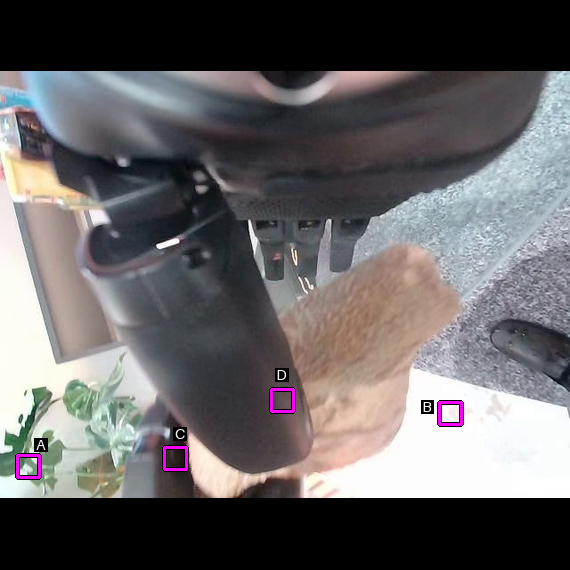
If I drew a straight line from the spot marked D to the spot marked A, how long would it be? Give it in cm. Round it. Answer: roughly 153 cm
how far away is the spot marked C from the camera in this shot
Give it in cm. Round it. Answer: 15 cm, roughly.
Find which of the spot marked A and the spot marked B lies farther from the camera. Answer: The spot marked A.
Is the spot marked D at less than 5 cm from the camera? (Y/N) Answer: N
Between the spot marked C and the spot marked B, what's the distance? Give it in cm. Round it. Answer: My estimate is 62 cm.
